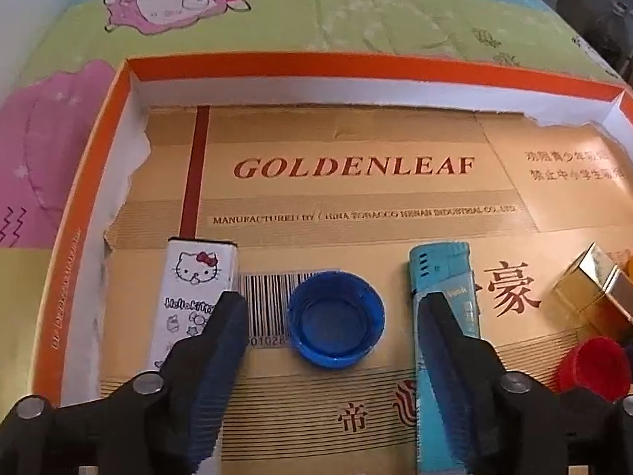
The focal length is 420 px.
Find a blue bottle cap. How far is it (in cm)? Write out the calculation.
Location: (336, 320)
Opposite edges: (335, 270), (335, 370)
Size in pixels = 370 - 270 = 100 px
True size ~ 3.2 cm
Depth = focal length * true size / size in pixels = 420 * 3.2 / 100 = 13.4 cm
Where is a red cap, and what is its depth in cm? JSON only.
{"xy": [595, 363], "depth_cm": 12.7}
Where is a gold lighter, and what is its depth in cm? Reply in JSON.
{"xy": [608, 295], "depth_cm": 13.6}
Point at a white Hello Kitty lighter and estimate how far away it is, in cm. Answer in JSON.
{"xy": [191, 305], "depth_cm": 12.2}
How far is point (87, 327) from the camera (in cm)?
11.7
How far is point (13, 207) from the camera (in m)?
0.150
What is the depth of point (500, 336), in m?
0.141
